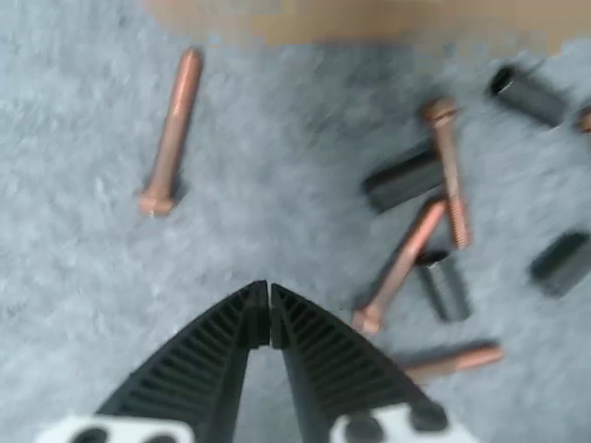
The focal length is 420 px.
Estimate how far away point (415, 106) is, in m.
0.202
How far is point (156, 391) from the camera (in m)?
0.084
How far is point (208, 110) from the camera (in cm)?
19.4
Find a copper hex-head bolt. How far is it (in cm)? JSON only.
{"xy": [438, 113], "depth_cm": 19.0}
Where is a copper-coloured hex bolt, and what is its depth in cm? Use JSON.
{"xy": [487, 354], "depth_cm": 21.9}
